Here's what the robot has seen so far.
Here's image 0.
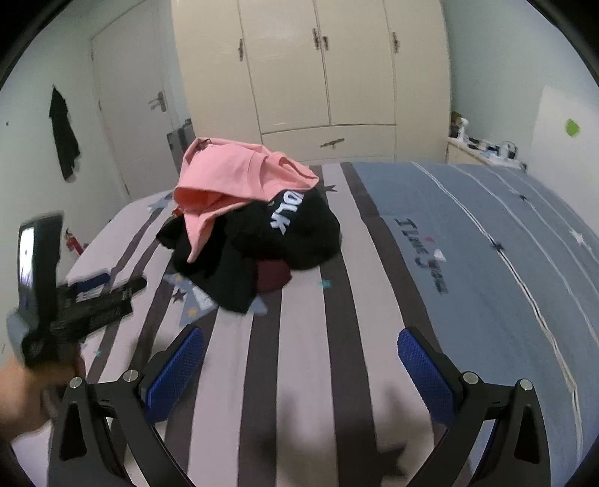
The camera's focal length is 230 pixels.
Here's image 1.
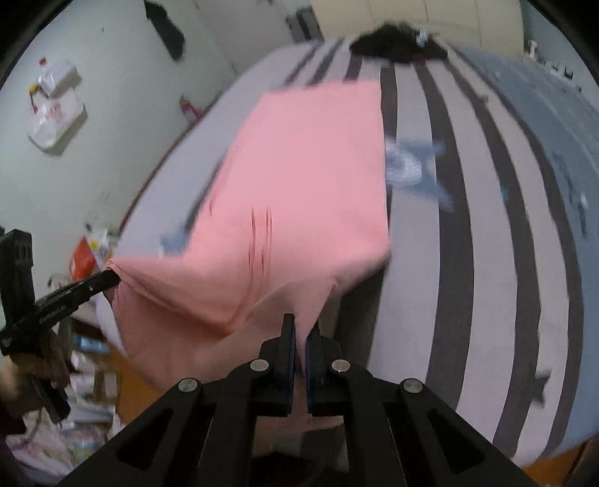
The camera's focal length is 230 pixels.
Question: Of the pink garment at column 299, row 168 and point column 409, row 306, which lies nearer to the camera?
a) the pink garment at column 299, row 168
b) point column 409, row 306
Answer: b

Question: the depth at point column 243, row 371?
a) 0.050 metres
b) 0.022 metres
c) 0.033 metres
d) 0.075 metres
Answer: d

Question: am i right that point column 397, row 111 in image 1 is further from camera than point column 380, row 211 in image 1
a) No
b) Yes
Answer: b

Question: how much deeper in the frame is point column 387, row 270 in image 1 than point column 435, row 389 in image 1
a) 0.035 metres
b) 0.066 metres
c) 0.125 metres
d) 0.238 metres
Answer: b

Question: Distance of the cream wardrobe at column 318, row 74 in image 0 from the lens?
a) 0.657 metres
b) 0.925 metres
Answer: b

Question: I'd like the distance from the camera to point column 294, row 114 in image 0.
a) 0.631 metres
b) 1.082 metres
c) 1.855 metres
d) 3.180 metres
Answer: b

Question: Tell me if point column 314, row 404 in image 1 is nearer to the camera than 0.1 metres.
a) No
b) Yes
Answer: b

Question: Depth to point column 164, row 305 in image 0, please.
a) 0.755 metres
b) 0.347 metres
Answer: b

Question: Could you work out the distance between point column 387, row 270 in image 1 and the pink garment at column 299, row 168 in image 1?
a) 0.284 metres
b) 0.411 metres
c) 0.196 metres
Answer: c

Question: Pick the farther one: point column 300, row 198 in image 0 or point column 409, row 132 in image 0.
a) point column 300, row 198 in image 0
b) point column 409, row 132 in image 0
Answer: b

